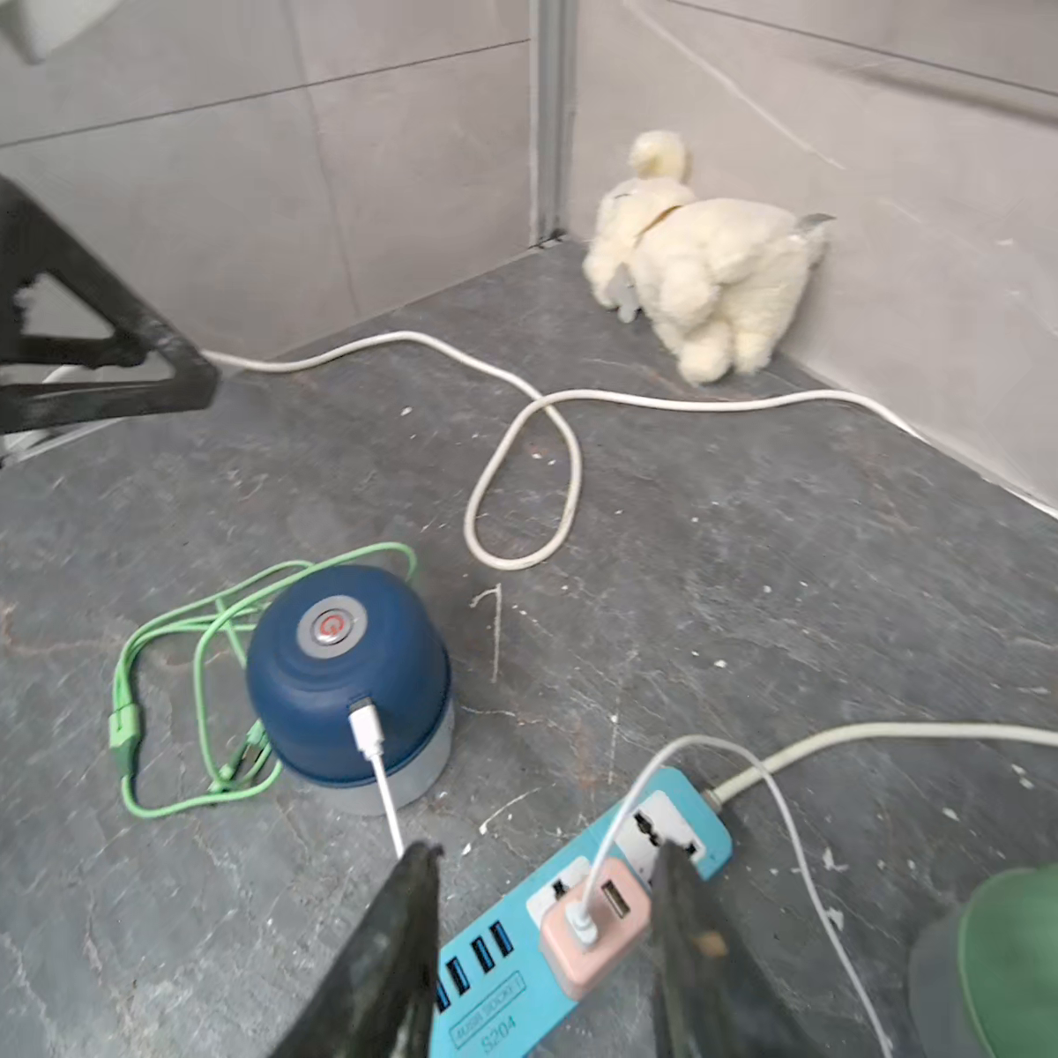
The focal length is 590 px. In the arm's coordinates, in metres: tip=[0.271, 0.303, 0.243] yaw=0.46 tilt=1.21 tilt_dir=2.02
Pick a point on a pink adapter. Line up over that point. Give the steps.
Pink adapter: at (592, 924)
Going straight down, the gripper lands at: (540, 1020)
Gap right in the picture ~ 0.018 m
Gap up in the picture ~ 0.022 m
Picture right, in the arm's axes = (cos(yaw), sin(yaw)) = (cos(0.46), sin(0.46)) = (0.896, 0.444)
Picture up, in the arm's axes = (-sin(yaw), cos(yaw)) = (-0.444, 0.896)
Move = gap right * picture right + gap up * picture up = 0.018 * (0.896, 0.444) + 0.022 * (-0.444, 0.896) = (0.006, 0.028) m
New position = tip + move = (0.271, 0.303) + (0.006, 0.028) = (0.277, 0.331) m
Length of the move = sqrt(0.006**2 + 0.028**2) = 0.029 m
Already lined up (within 0.02 m)? 0.029 >= 0.02, so no
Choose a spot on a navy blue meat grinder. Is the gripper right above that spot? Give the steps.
Navy blue meat grinder: at (346, 673)
Going straight down, the gripper lands at: (540, 1020)
Gap right in the picture ~ -0.084 m
Gap up in the picture ~ 0.099 m
Picture right, in the arm's axes = (cos(yaw), sin(yaw)) = (cos(0.46), sin(0.46)) = (0.896, 0.444)
Picture up, in the arm's axes = (-sin(yaw), cos(yaw)) = (-0.444, 0.896)
Move = gap right * picture right + gap up * picture up = -0.084 * (0.896, 0.444) + 0.099 * (-0.444, 0.896) = (-0.119, 0.051) m
New position = tip + move = (0.271, 0.303) + (-0.119, 0.051) = (0.152, 0.354) m
Length of the move = sqrt((-0.119)**2 + 0.051**2) = 0.129 m
Lined up (within 0.02 m)? 0.129 >= 0.02, so no
